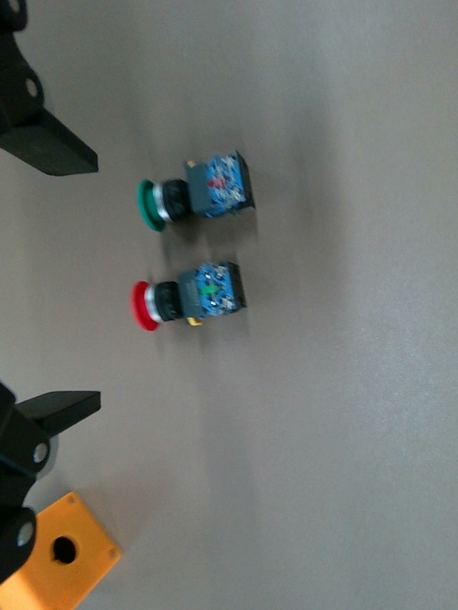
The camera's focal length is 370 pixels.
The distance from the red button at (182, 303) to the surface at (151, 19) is 234 millimeters.
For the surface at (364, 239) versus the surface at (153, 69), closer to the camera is the surface at (364, 239).
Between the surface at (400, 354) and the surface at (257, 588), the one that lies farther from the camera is the surface at (257, 588).
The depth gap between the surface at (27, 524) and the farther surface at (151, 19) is 198 millimeters.
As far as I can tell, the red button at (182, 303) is 261 millimeters from the camera.
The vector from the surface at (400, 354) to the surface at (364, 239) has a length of 78 millimeters.
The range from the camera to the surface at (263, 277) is 269 millimeters.
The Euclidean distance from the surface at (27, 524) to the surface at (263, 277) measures 206 millimeters.
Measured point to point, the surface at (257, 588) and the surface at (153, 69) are 412 millimeters apart.
